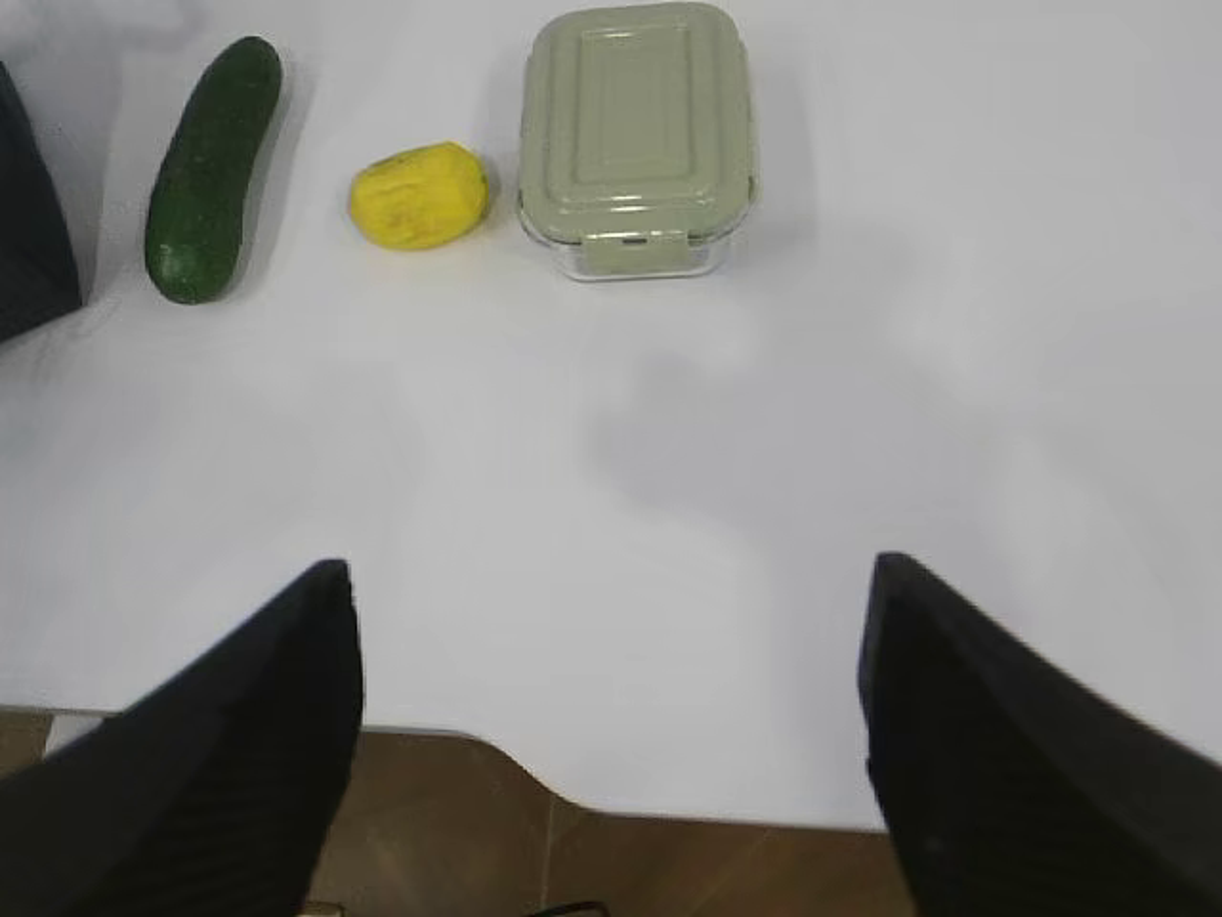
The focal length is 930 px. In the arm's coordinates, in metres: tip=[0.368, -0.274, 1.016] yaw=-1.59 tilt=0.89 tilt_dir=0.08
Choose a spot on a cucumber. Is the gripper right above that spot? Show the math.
Cucumber: at (214, 167)
Spot straight below the gripper: (674, 791)
Error right in the picture ≈ -0.218 m
Error up in the picture ≈ 0.298 m
Picture right, in the arm's axes = (cos(yaw), sin(yaw)) = (cos(-1.59), sin(-1.59)) = (-0.019, -1.000)
Picture up, in the arm's axes = (-sin(yaw), cos(yaw)) = (1.000, -0.019)
Move = error right × picture right + error up × picture up = -0.218 × (-0.019, -1.000) + 0.298 × (1.000, -0.019) = (0.302, 0.212) m
Target = tip + move = (0.368, -0.274) + (0.302, 0.212) = (0.670, -0.062) m
Distance to move = √(0.302² + 0.212²) = 0.369 m
Lined up (within 0.02 m)? 0.369 ≥ 0.02, so no
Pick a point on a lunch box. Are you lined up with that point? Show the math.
Lunch box: at (638, 140)
Spot straight below the gripper: (674, 791)
Error right in the picture ≈ -0.002 m
Error up in the picture ≈ 0.269 m
Picture right, in the arm's axes = (cos(yaw), sin(yaw)) = (cos(-1.59), sin(-1.59)) = (-0.019, -1.000)
Picture up, in the arm's axes = (-sin(yaw), cos(yaw)) = (1.000, -0.019)
Move = error right × picture right + error up × picture up = -0.002 × (-0.019, -1.000) + 0.269 × (1.000, -0.019) = (0.269, -0.003) m
Target = tip + move = (0.368, -0.274) + (0.269, -0.003) = (0.637, -0.277) m
Distance to move = √(0.269² + (-0.003)²) = 0.269 m
Lined up (within 0.02 m)? 0.269 ≥ 0.02, so no
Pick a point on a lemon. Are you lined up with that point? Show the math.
Lemon: at (419, 193)
Spot straight below the gripper: (674, 791)
Error right in the picture ≈ -0.109 m
Error up in the picture ≈ 0.267 m
Picture right, in the arm's axes = (cos(yaw), sin(yaw)) = (cos(-1.59), sin(-1.59)) = (-0.019, -1.000)
Picture up, in the arm's axes = (-sin(yaw), cos(yaw)) = (1.000, -0.019)
Move = error right × picture right + error up × picture up = -0.109 × (-0.019, -1.000) + 0.267 × (1.000, -0.019) = (0.269, 0.104) m
Target = tip + move = (0.368, -0.274) + (0.269, 0.104) = (0.637, -0.170) m
Distance to move = √(0.269² + 0.104²) = 0.288 m
Lined up (within 0.02 m)? 0.288 ≥ 0.02, so no
